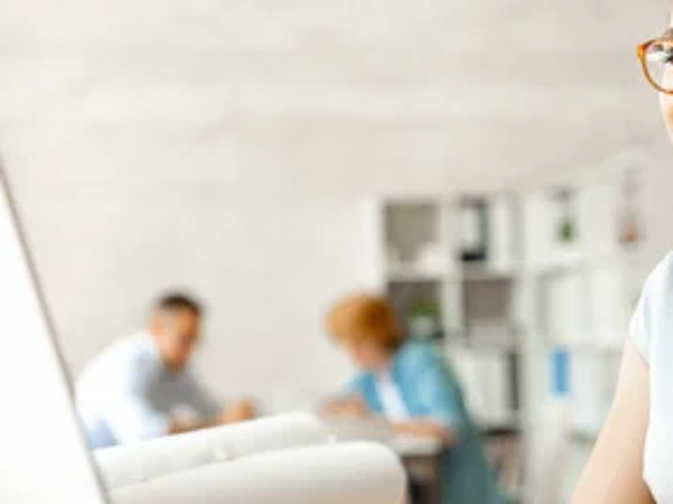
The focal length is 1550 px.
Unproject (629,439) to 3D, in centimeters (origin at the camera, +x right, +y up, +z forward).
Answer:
(30, -19, 158)

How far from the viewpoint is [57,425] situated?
2.73ft

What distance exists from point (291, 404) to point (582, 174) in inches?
104

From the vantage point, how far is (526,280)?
948 cm

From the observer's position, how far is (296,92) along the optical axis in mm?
9702

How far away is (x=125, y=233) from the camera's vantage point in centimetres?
966

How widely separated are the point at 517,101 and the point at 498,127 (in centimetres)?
20

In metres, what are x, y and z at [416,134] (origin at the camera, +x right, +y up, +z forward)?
(0.51, 0.75, 9.93)

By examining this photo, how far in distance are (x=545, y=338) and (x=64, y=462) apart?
338 inches

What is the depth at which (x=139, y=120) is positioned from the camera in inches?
377

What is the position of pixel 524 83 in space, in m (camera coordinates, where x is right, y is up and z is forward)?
(1.21, 1.09, 9.97)

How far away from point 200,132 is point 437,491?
3.77 m

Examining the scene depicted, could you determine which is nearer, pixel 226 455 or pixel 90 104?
pixel 226 455

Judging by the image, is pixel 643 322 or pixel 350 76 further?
pixel 350 76

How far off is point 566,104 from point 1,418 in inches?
368

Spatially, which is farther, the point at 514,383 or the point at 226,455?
the point at 514,383

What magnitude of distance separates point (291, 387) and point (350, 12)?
2396 millimetres

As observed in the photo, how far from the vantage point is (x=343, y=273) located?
9916mm

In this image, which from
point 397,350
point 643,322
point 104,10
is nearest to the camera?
point 643,322

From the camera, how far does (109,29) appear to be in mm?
9523

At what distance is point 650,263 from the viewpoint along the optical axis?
6.88 metres

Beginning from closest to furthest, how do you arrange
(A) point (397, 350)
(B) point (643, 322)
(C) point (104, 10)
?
(B) point (643, 322) → (A) point (397, 350) → (C) point (104, 10)

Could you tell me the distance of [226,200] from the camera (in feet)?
32.0
